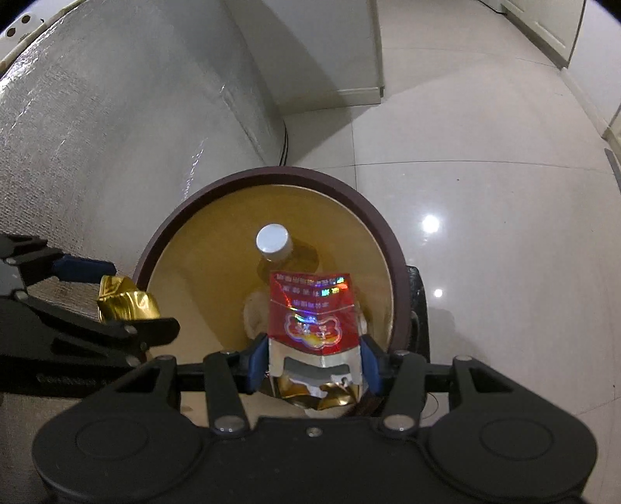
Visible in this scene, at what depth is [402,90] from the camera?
0.93 meters

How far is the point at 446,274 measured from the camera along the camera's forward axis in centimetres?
68.9

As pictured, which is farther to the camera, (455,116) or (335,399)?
(455,116)

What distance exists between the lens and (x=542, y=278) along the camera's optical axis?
619mm

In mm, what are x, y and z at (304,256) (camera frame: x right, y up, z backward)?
(-13, 14, -302)

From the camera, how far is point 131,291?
0.17 m

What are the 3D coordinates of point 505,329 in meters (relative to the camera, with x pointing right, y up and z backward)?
(0.477, -0.153, -0.608)

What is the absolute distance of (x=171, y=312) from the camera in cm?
27.6

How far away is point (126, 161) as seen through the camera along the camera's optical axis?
31.1 centimetres

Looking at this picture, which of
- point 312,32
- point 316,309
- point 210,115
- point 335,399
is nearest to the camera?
point 335,399

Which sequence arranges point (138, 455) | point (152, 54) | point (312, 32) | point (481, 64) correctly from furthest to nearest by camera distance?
point (481, 64) → point (312, 32) → point (152, 54) → point (138, 455)

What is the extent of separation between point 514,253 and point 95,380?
85.9 centimetres

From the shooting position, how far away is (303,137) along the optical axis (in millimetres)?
931

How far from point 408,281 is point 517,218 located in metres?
0.73

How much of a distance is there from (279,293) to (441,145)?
2.921ft

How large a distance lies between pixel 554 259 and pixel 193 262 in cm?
88.0

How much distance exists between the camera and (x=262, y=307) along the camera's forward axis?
0.41m

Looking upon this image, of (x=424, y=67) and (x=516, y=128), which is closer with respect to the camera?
(x=516, y=128)

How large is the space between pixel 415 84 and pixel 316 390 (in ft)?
3.92

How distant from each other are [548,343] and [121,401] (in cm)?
85.0

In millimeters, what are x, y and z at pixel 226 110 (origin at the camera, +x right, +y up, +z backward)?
(-202, 356, -556)

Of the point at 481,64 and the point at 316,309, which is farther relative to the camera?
the point at 481,64

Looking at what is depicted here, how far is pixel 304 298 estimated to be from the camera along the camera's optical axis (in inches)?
5.77
